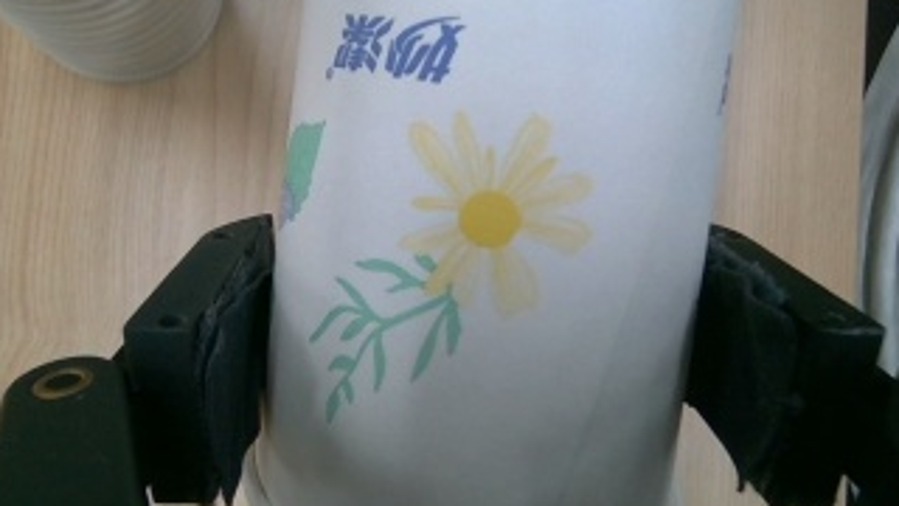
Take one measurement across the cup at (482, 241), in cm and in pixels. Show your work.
True span ≈ 4.9 cm
Edge pixels: (283, 218), (701, 268)
Span in the image = √((701 − 283)² + (268 − 218)²) = 421 px
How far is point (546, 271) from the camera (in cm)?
6.3
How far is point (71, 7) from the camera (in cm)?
16.5
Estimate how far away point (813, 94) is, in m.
0.239
